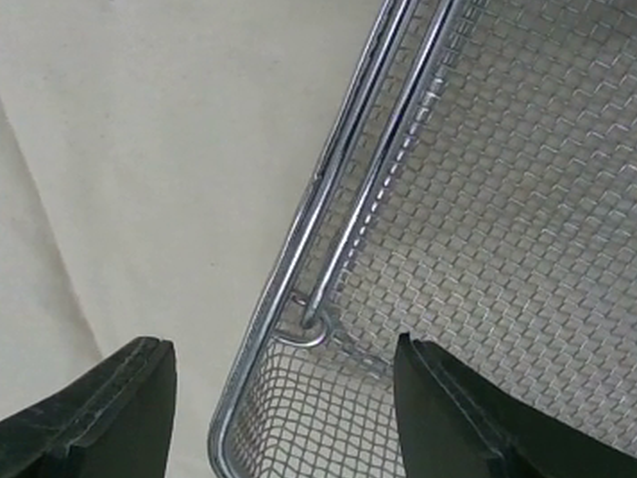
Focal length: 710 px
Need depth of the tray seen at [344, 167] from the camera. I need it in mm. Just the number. 168
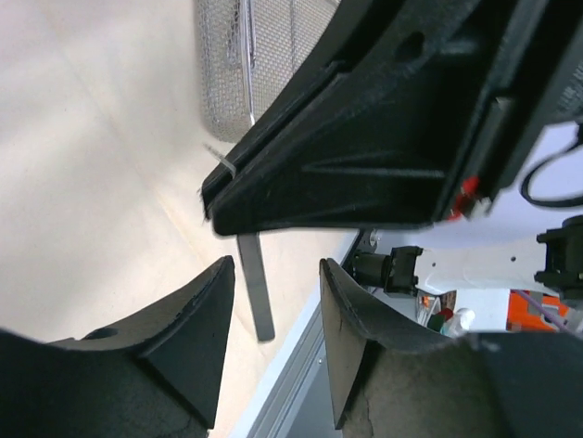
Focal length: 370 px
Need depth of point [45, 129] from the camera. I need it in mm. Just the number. 246
